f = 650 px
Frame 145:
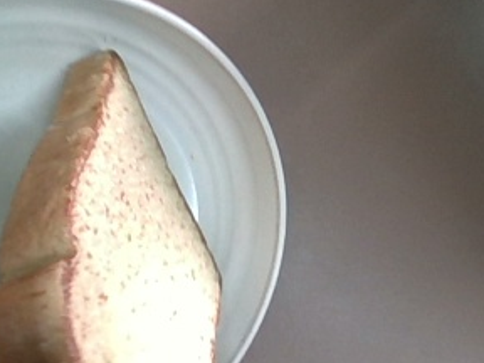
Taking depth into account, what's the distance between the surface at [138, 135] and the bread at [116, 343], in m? roughly 0.093 metres
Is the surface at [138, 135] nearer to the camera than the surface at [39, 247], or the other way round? I'd say the surface at [39, 247].
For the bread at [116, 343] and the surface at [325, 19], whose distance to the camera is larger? The surface at [325, 19], it's more distant.
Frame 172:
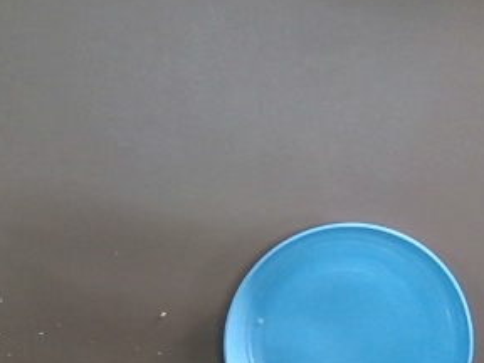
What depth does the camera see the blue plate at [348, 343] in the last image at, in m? It's 0.535 metres away.
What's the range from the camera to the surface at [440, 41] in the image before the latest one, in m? That's 0.361 metres.
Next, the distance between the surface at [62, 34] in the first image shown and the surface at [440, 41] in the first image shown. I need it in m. The distance is about 0.217 metres.
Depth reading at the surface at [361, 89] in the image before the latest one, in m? Roughly 0.338 metres.
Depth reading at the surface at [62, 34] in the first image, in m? It's roughly 0.230 metres from the lens.
